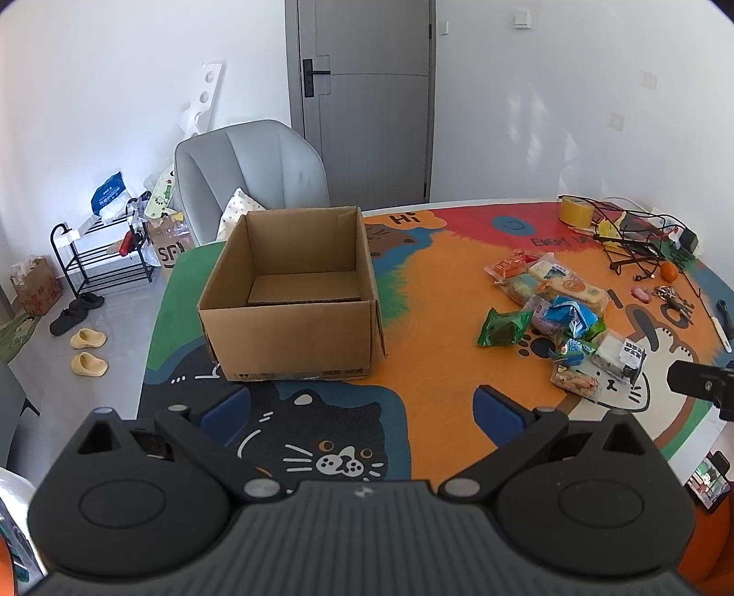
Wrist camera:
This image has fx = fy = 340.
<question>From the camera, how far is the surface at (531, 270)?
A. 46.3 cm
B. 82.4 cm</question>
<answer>A.</answer>
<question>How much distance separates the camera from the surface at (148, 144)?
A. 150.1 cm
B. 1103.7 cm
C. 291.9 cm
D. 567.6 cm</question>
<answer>A.</answer>
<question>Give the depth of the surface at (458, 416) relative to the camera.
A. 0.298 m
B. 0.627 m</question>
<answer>A.</answer>
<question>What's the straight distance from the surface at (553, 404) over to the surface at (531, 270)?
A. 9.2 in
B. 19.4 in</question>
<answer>A.</answer>
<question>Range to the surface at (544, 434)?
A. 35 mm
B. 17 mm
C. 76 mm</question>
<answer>C.</answer>
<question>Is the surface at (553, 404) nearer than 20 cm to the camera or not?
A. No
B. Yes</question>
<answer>A.</answer>
